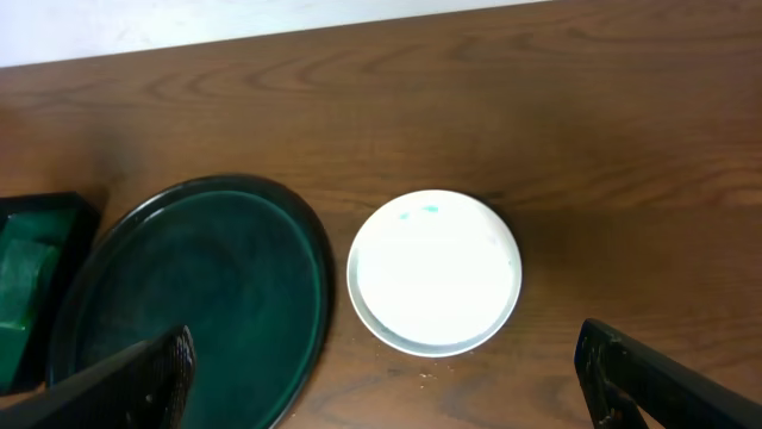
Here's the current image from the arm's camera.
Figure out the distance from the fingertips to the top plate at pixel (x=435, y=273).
0.342 meters.

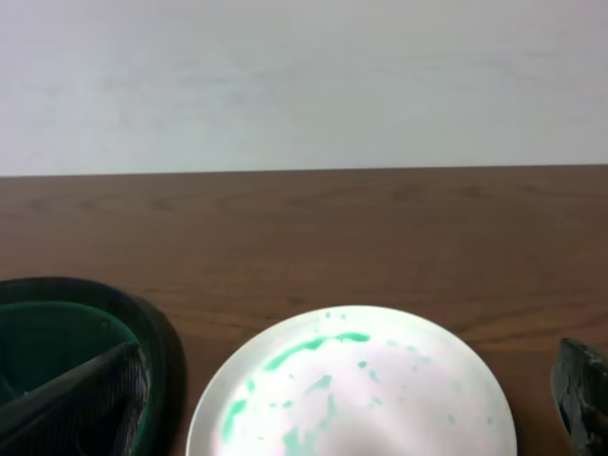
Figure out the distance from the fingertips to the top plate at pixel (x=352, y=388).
0.196 meters.

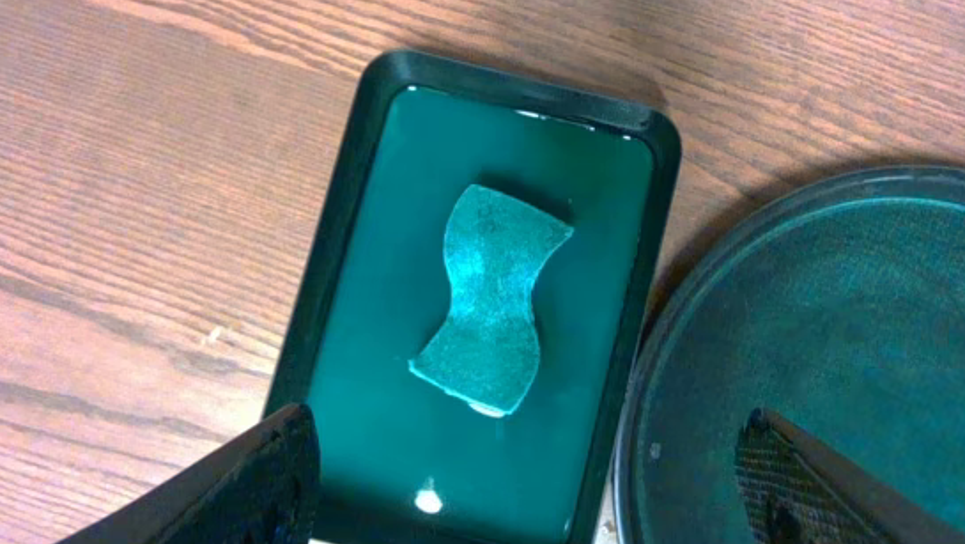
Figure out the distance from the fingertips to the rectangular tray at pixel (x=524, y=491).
0.271 meters.

